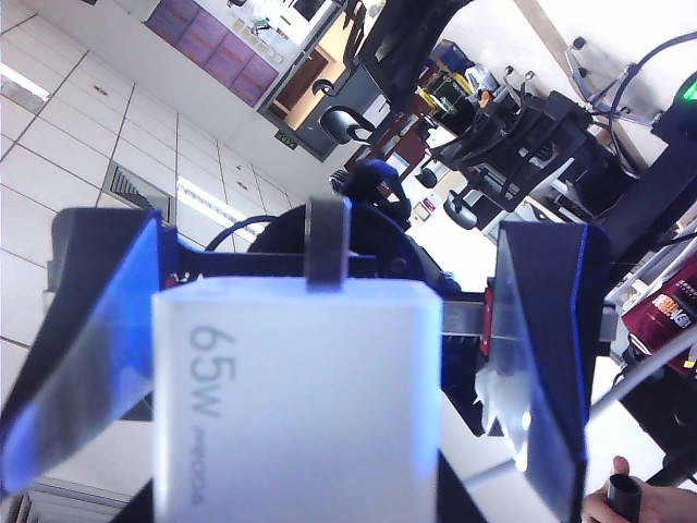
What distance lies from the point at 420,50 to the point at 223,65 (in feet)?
16.182

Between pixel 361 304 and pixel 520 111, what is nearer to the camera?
pixel 361 304

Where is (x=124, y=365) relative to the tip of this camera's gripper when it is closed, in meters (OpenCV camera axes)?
(-0.038, -0.015, 0.007)

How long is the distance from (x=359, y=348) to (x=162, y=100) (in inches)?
260.97

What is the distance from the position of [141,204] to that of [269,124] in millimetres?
2795

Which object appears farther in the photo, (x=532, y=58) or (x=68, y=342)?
(x=532, y=58)

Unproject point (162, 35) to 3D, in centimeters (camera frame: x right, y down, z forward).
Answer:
(-222.5, -260.3, 577.3)

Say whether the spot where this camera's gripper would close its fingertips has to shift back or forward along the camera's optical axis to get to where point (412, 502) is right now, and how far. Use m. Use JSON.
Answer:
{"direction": "back", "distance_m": 0.021}

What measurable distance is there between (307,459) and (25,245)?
3133mm

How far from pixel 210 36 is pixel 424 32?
16.175 ft

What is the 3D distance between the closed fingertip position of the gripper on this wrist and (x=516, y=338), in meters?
0.047

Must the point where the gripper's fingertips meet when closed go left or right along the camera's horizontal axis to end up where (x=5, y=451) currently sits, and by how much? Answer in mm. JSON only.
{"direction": "left", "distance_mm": 39}

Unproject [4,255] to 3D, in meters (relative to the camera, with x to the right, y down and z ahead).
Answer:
(-1.768, -0.023, 2.511)

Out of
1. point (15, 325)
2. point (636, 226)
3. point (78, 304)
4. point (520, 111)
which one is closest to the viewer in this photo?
point (78, 304)

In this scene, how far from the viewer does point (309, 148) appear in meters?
6.295

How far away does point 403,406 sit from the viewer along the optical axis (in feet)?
0.239

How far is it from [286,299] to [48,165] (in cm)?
393.7

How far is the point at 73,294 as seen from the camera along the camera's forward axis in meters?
0.098

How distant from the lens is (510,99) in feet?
12.546

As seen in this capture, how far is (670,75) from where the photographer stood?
84.88 inches

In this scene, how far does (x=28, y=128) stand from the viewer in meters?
3.537

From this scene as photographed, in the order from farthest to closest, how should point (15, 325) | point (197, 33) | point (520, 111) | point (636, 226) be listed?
point (197, 33) → point (520, 111) → point (15, 325) → point (636, 226)

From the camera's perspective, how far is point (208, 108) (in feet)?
20.026

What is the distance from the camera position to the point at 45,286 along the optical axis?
100.52 inches

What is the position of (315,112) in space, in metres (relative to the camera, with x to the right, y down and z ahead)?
(-0.490, -1.828, 6.157)

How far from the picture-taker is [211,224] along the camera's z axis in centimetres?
443.5

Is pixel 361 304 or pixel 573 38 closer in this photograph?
pixel 361 304
